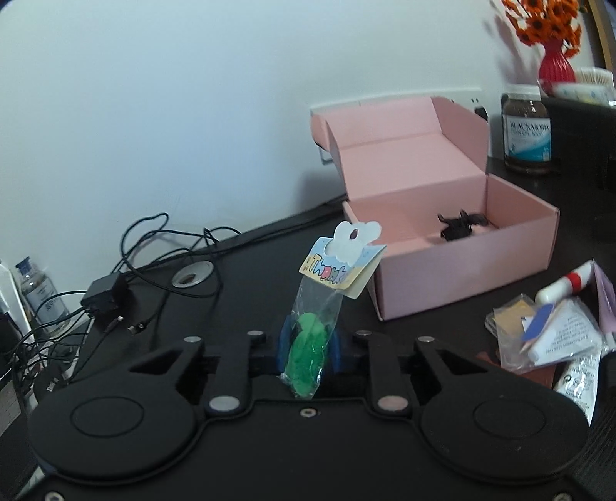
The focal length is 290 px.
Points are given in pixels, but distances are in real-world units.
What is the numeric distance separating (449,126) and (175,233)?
42.3cm

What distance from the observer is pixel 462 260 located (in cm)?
18.2

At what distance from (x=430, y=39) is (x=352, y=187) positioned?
42.5cm

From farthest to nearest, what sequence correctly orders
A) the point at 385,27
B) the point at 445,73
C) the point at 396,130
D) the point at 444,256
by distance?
1. the point at 445,73
2. the point at 385,27
3. the point at 396,130
4. the point at 444,256

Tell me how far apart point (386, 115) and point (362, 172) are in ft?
0.343

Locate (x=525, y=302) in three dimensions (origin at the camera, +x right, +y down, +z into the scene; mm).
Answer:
(161, 38, 167)

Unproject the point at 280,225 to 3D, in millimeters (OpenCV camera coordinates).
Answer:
(-42, -38, 422)

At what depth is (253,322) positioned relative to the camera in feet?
0.803

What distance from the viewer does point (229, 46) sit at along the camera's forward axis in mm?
344

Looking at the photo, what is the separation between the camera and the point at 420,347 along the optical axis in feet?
0.284

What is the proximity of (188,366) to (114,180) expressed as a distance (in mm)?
416

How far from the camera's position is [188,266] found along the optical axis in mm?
362

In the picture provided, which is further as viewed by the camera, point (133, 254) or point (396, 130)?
point (133, 254)

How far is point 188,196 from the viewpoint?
1.347 feet

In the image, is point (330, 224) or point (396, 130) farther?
point (330, 224)

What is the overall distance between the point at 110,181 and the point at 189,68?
21.1 cm

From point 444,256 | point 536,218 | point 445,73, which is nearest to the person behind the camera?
point 444,256

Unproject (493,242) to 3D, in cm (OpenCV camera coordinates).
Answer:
(13.4, -0.7, 17.9)

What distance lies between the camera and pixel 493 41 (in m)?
0.448

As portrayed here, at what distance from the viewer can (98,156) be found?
13.40 inches

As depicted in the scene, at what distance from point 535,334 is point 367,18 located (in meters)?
0.524

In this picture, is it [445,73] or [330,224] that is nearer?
[330,224]

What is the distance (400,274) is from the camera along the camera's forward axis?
183mm
